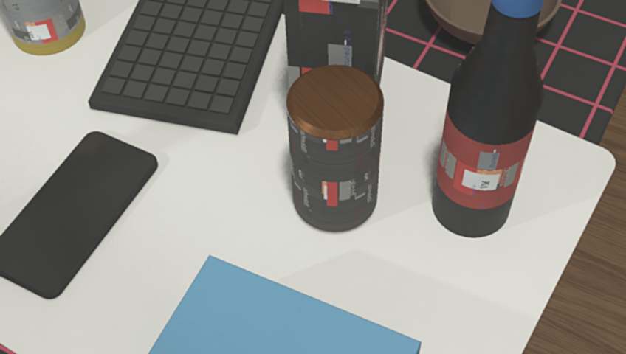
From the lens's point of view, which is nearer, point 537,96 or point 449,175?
point 537,96

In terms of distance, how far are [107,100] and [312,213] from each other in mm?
210

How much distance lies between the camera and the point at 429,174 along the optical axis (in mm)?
698

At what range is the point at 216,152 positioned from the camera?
0.716m

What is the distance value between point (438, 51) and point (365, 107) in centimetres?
21.9

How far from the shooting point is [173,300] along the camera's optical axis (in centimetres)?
63.7

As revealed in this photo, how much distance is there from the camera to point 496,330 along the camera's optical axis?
61.9 cm

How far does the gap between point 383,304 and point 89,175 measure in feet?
0.831

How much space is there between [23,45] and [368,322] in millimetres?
424

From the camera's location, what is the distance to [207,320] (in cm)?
55.2

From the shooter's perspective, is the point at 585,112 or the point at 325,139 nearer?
the point at 325,139

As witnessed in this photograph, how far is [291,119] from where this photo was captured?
58.2 centimetres

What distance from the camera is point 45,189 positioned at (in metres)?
0.687

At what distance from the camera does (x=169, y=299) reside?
0.638 meters

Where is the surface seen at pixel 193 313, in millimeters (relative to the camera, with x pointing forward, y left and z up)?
(555, 76, -86)

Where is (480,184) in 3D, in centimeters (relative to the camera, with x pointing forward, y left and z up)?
(60.7, -11.6, -0.5)

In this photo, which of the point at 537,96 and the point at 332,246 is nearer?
the point at 537,96
